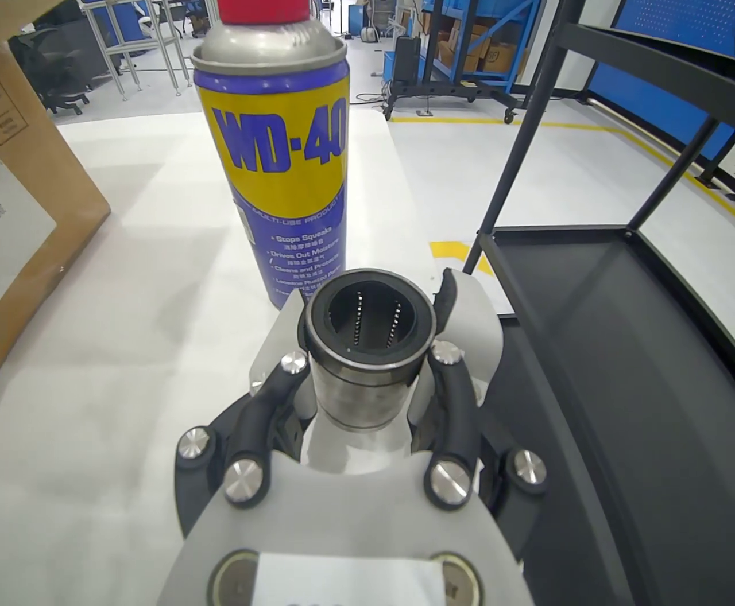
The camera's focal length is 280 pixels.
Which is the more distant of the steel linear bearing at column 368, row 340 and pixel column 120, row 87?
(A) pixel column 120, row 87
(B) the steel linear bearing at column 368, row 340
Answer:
A
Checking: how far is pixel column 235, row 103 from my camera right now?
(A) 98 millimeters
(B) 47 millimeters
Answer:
A
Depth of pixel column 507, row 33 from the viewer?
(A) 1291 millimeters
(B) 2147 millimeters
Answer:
B
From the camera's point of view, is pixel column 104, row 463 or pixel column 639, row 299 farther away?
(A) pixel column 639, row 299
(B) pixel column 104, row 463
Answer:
A
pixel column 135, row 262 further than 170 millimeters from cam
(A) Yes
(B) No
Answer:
A
